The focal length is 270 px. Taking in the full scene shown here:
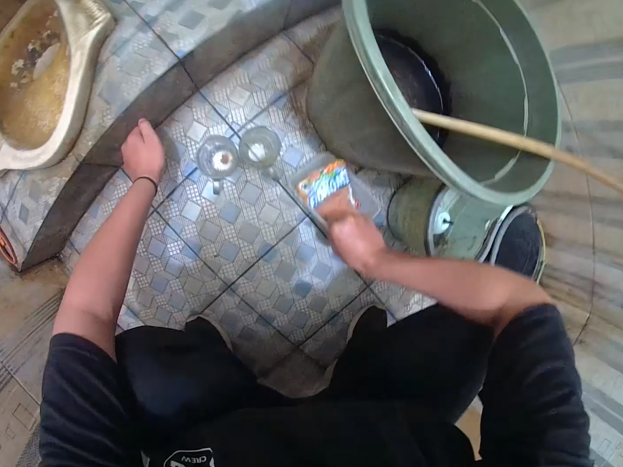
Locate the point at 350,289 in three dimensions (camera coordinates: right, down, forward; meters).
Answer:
(0.101, 0.146, 0.691)

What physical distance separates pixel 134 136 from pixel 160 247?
28.4 centimetres

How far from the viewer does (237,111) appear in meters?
0.54

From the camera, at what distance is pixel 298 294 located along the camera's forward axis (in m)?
0.66

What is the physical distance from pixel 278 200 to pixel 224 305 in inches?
11.18

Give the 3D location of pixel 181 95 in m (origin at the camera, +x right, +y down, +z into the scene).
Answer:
(-0.266, -0.283, 0.457)

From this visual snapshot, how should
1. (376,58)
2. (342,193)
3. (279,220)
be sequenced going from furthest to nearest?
(279,220) → (342,193) → (376,58)

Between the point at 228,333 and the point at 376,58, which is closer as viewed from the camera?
the point at 376,58

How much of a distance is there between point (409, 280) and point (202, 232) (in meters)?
0.44

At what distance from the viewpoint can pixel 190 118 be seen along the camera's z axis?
1.672 ft

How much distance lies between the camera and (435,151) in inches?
8.80

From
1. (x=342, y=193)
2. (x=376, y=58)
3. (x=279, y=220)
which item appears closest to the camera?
(x=376, y=58)

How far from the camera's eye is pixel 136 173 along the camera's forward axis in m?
0.36

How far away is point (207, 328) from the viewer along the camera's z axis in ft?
1.90

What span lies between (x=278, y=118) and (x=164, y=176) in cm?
28.6

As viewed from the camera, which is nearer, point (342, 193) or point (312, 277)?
point (342, 193)

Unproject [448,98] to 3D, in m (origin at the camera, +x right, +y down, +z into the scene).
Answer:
(0.325, -0.318, 0.521)

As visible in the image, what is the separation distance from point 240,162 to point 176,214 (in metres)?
0.19

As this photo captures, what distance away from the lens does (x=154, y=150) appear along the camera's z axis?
366 millimetres

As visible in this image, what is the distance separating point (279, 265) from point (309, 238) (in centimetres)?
9.7

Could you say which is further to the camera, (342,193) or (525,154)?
(342,193)

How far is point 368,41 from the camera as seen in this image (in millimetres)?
190

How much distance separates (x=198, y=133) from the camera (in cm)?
52.1
